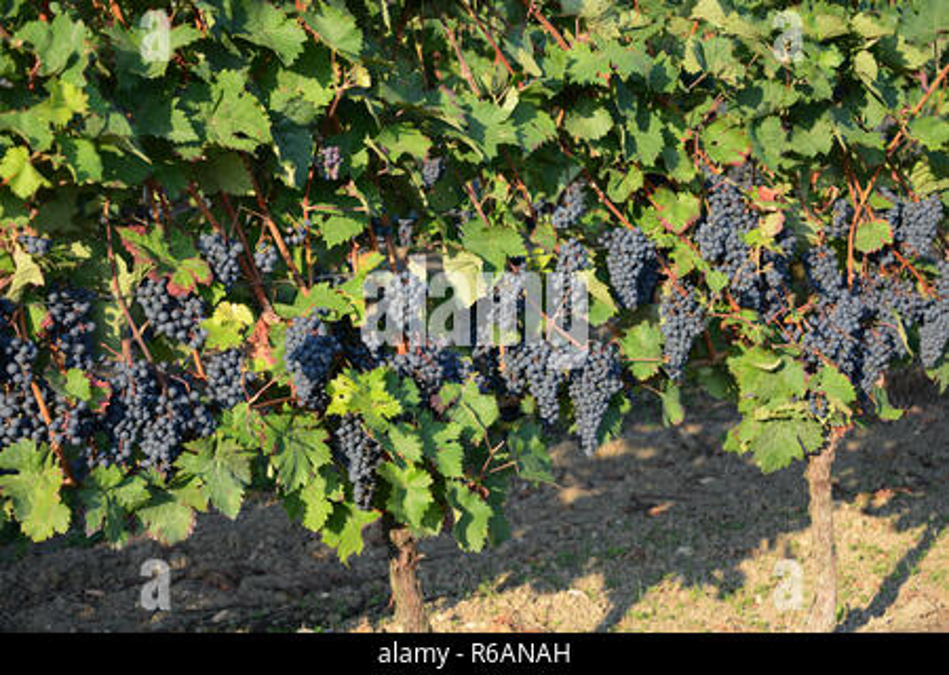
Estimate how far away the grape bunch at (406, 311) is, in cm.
360.7
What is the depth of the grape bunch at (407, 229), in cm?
373.5
